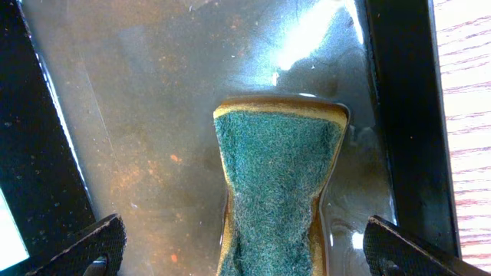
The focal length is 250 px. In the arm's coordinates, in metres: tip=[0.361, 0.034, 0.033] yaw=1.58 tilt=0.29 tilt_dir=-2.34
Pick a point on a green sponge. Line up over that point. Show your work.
Green sponge: at (276, 169)
Where the gripper would land: (249, 211)
Offset right in the picture ≈ 0.010 m
Offset up in the picture ≈ 0.020 m
Picture right, in the arm's axes = (cos(yaw), sin(yaw)) = (cos(1.58), sin(1.58)) = (-0.009, 1.000)
Picture up, in the arm's axes = (-sin(yaw), cos(yaw)) = (-1.000, -0.009)
Move = offset right × picture right + offset up × picture up = 0.010 × (-0.009, 1.000) + 0.020 × (-1.000, -0.009) = (-0.020, 0.010) m
Goal = tip + move = (0.361, 0.034) + (-0.020, 0.010) = (0.341, 0.044) m
Length of the move = √((-0.020)² + 0.010²) = 0.022 m
Lined up before moving (within 0.02 m)? 0.022 ≥ 0.02, so no
